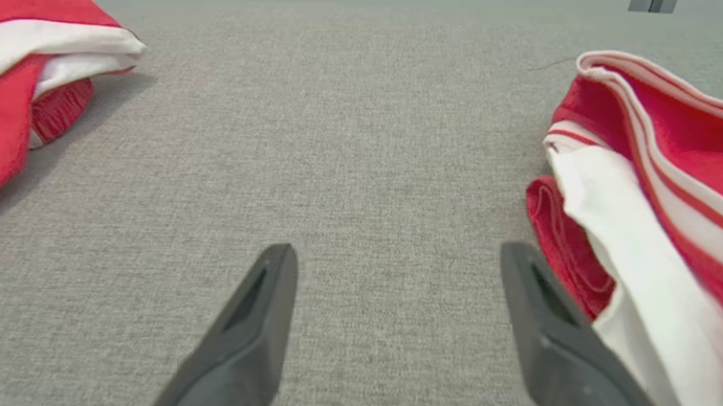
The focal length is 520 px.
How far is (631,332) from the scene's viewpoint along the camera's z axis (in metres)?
0.132

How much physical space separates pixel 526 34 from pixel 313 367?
26.4 cm

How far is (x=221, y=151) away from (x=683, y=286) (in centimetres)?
19.1

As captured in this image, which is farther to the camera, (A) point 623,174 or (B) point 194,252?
(B) point 194,252

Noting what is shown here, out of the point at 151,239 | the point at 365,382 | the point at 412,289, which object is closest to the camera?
the point at 365,382

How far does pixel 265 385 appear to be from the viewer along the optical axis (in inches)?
3.35

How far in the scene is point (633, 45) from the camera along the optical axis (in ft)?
1.014

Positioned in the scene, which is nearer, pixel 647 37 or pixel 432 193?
pixel 432 193

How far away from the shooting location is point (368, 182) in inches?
8.63

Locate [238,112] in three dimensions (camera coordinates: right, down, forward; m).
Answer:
(-0.062, -0.046, 0.265)

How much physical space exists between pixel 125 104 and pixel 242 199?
0.111 m

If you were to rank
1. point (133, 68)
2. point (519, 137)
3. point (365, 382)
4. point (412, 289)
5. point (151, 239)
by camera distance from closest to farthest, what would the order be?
point (365, 382) < point (412, 289) < point (151, 239) < point (519, 137) < point (133, 68)

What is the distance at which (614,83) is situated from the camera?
183 millimetres

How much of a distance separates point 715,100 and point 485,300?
112 millimetres

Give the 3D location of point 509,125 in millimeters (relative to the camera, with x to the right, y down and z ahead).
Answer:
(71, -38, 244)

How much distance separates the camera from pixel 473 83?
0.905 ft

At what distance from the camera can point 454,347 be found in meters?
0.163

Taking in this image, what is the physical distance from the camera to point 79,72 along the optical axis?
0.805 ft

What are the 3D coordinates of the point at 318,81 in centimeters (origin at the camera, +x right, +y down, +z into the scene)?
(-2.4, -6.8, 28.6)

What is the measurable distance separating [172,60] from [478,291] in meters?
0.241

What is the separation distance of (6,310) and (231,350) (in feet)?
0.483

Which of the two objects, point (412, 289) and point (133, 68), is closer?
point (412, 289)

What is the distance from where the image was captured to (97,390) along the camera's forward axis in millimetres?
162
